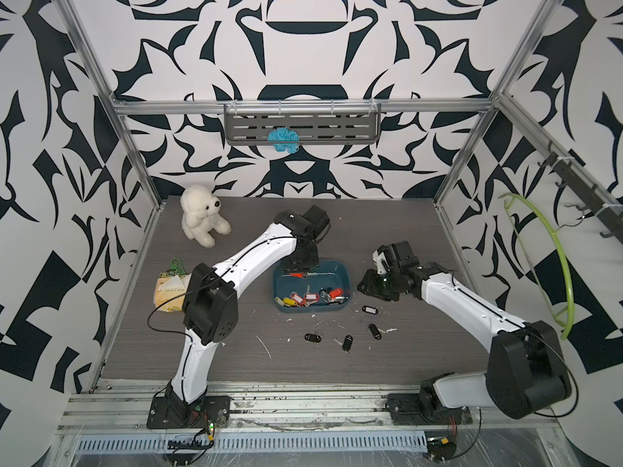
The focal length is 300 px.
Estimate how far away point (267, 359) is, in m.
0.841
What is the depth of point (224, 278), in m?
0.521
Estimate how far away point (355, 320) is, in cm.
91.1
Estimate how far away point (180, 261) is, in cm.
103.4
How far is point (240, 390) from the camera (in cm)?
80.2
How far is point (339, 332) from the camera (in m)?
0.891
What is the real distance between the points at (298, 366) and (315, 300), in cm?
20.0
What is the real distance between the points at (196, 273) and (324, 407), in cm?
51.5
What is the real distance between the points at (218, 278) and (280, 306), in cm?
43.0
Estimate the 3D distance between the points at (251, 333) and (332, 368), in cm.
25.2
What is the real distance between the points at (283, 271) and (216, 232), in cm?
41.1
